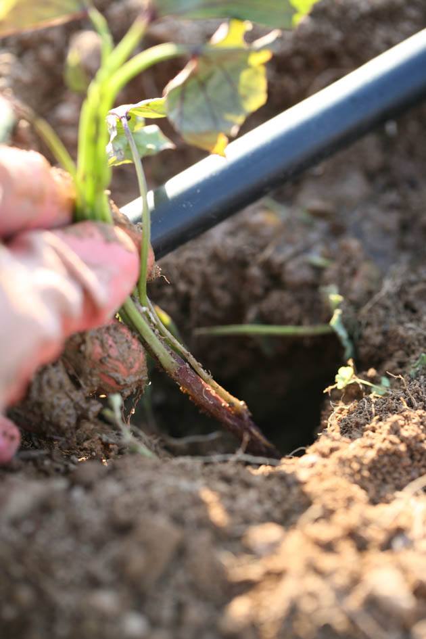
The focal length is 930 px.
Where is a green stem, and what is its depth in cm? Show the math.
Pixel: (144, 213)
Edges: (125, 115), (147, 305)
Size in pixels = √((147 − 125)² + (305 − 115)²) = 191 px
Real size ≈ 6.9 cm
Distance = focal length × real size / size in pixels = 930 × 6.9 / 191 = 33.6 cm
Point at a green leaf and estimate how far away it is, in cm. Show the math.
Pixel: (218, 88)
Edges: (187, 142), (249, 26)
Size in pixels = √((249 − 187)² + (142 − 26)²) = 132 px
Real size ≈ 4.5 cm
Distance = focal length × real size / size in pixels = 930 × 4.5 / 132 = 31.7 cm
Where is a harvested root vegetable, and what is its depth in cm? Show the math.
Pixel: (107, 360)
Edges: (65, 347), (146, 372)
Size in pixels = √((146 − 65)² + (372 − 347)²) = 85 px
Real size ≈ 3.0 cm
Distance = focal length × real size / size in pixels = 930 × 3.0 / 85 = 32.8 cm
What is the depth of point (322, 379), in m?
0.487
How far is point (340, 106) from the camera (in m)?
0.393
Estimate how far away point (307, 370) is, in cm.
49.3
